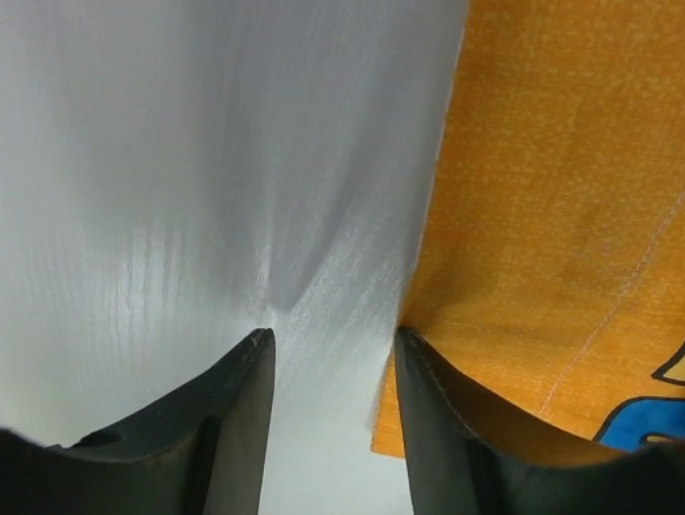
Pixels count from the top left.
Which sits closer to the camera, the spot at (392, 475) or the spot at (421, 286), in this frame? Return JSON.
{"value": "spot at (421, 286)"}
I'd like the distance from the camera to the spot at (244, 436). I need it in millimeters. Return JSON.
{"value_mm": 96}
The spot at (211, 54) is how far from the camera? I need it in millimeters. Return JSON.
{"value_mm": 98}
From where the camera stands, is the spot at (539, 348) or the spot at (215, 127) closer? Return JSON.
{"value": "spot at (215, 127)"}
